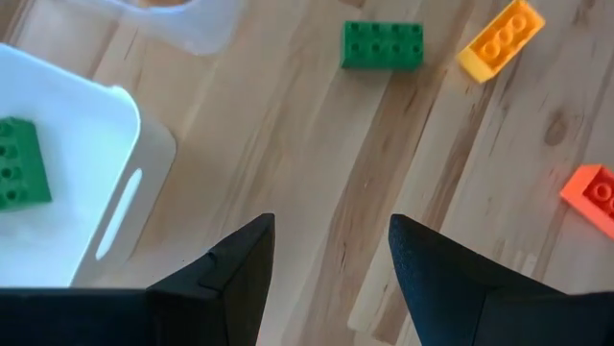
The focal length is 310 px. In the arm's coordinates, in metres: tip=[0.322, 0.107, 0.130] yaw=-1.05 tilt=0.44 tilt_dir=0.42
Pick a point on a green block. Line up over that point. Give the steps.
Green block: at (21, 166)
Where the gripper would land: (314, 215)
Gap right in the picture ≈ -0.214 m
Gap up in the picture ≈ 0.036 m
Picture right, in the arm's axes = (cos(yaw), sin(yaw)) = (cos(-1.05), sin(-1.05)) = (0.498, -0.867)
Picture up, in the arm's axes = (-sin(yaw), cos(yaw)) = (0.867, 0.498)
Move = gap right × picture right + gap up × picture up = -0.214 × (0.498, -0.867) + 0.036 × (0.867, 0.498) = (-0.075, 0.203) m
Target = tip + move = (0.322, 0.107) + (-0.075, 0.203) = (0.247, 0.310) m
Distance to move = √((-0.075)² + 0.203²) = 0.216 m
Lined up before moving (within 0.02 m)? 0.216 ≥ 0.02, so no
